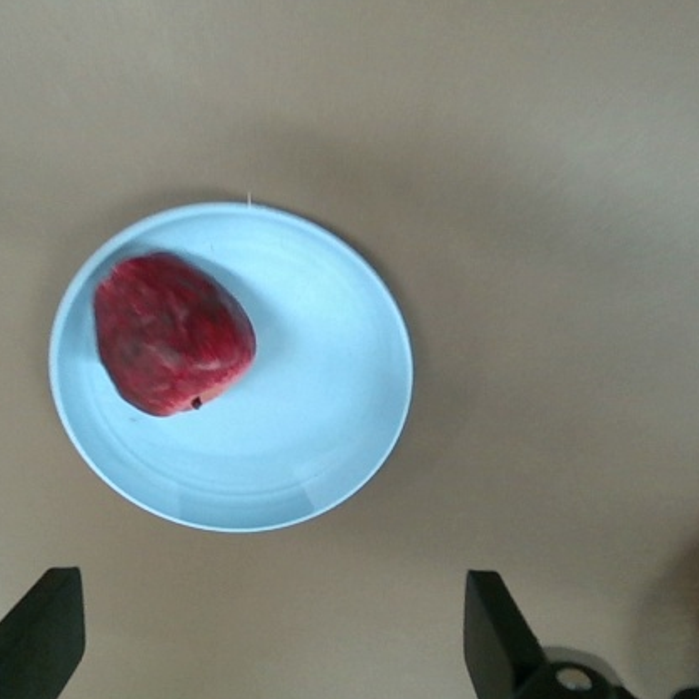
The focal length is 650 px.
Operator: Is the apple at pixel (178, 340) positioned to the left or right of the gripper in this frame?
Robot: Left
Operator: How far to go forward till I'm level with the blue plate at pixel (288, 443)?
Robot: Approx. 24 centimetres
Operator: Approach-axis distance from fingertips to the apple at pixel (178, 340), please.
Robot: Approx. 14 centimetres
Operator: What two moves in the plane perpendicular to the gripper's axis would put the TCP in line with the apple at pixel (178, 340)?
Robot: Left: 5 centimetres, then up: 6 centimetres
